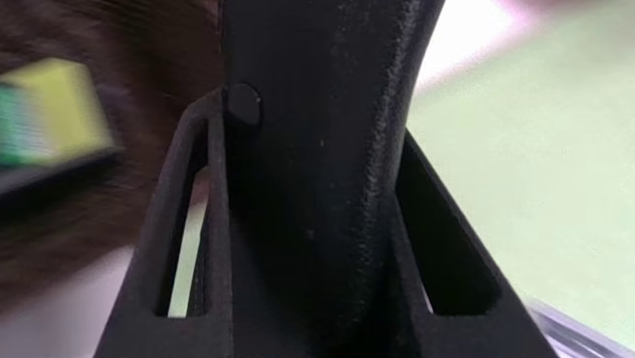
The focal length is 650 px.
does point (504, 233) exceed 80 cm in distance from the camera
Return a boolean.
false
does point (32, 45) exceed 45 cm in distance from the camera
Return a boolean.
false
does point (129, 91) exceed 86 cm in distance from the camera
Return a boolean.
false
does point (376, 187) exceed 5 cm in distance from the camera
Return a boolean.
true
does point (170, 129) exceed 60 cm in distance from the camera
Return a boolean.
false
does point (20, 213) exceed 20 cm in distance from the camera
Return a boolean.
true
